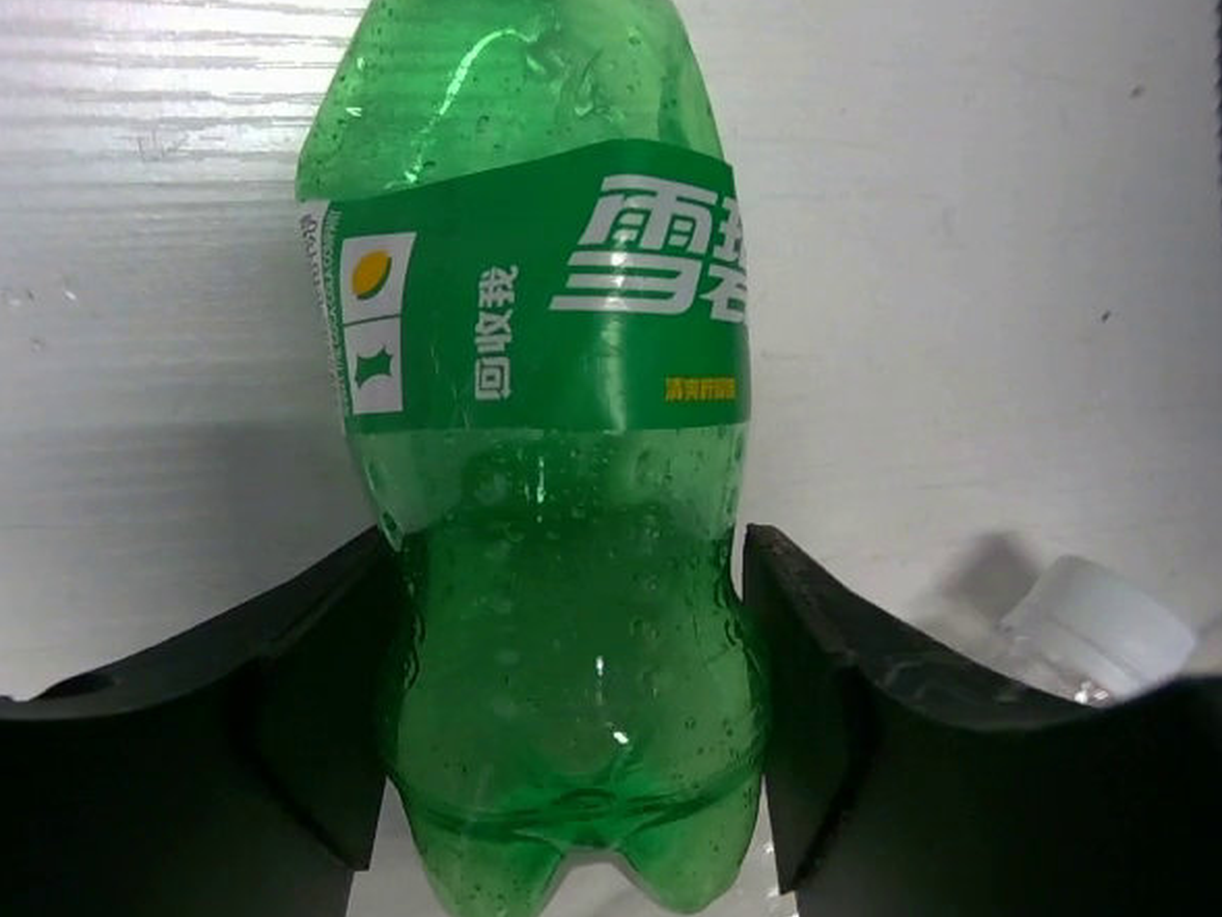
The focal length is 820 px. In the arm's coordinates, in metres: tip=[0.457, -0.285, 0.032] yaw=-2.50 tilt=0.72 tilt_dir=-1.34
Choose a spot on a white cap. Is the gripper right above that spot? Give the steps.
White cap: pixel (1086, 617)
Spot straight below the gripper: (581, 539)
Error right in the image ~ 0.096 m
Error up in the image ~ -0.020 m
Image right, in the arm's axes = (cos(yaw), sin(yaw)) = (cos(-2.50), sin(-2.50)) = (-0.801, -0.598)
Image up, in the arm's axes = (-sin(yaw), cos(yaw)) = (0.598, -0.801)
Move = error right * image right + error up * image up = 0.096 * (-0.801, -0.598) + (-0.020) * (0.598, -0.801) = (-0.089, -0.041) m
Goal = tip + move = (0.457, -0.285) + (-0.089, -0.041) = (0.368, -0.326) m
Length of the move = sqrt((-0.089)**2 + (-0.041)**2) = 0.098 m
Lined up (within 0.02 m)? 0.098 >= 0.02, so no
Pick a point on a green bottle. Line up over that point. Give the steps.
Green bottle: pixel (523, 223)
Spot straight below the gripper: (581, 539)
Error right in the image ~ -0.019 m
Error up in the image ~ 0.054 m
Image right, in the arm's axes = (cos(yaw), sin(yaw)) = (cos(-2.50), sin(-2.50)) = (-0.801, -0.598)
Image up, in the arm's axes = (-sin(yaw), cos(yaw)) = (0.598, -0.801)
Move = error right * image right + error up * image up = -0.019 * (-0.801, -0.598) + 0.054 * (0.598, -0.801) = (0.048, -0.032) m
Goal = tip + move = (0.457, -0.285) + (0.048, -0.032) = (0.505, -0.317) m
Length of the move = sqrt(0.048**2 + (-0.032)**2) = 0.058 m
Lined up before moving (within 0.02 m)? 0.058 >= 0.02, so no
